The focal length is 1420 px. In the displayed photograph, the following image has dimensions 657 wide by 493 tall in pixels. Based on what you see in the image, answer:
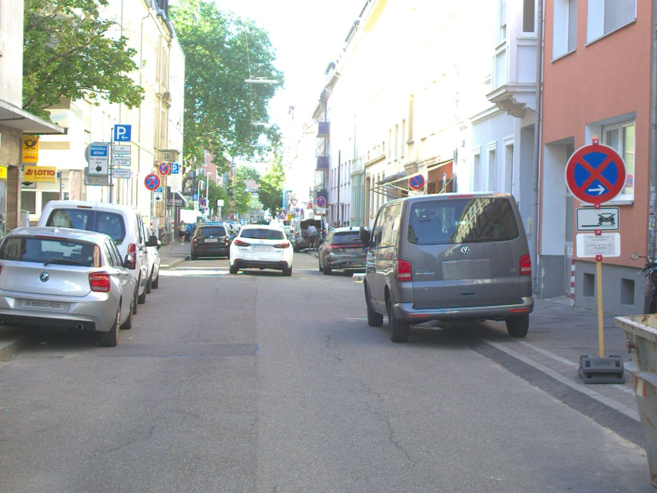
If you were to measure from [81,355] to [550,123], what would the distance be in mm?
14180

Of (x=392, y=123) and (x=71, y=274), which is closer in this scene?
(x=71, y=274)

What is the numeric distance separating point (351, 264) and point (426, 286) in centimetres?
2560

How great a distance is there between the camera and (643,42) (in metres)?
21.9

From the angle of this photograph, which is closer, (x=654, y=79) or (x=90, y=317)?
(x=90, y=317)

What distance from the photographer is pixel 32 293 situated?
55.7 feet

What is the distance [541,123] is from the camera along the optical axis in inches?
1194

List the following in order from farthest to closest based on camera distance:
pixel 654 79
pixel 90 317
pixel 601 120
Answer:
pixel 601 120, pixel 654 79, pixel 90 317

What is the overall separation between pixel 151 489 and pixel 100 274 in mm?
9114

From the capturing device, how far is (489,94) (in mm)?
38205

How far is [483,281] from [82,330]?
5.15 metres

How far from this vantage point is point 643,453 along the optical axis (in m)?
10.3

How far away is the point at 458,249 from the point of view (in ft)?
60.3

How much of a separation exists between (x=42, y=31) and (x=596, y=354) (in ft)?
82.9

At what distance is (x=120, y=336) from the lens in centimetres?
1749

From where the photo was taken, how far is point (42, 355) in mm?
17004

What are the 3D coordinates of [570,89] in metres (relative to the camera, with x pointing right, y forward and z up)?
(4.61, 27.12, 2.96)

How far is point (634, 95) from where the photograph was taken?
2247cm

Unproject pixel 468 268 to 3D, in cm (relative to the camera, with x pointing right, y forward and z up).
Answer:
(180, 1840, -28)

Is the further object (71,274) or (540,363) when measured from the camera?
(71,274)

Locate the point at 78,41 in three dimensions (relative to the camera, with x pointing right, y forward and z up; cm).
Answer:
(-681, 3857, 554)

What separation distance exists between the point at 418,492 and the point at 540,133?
77.1 feet

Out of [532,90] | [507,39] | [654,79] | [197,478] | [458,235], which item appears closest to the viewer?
[197,478]
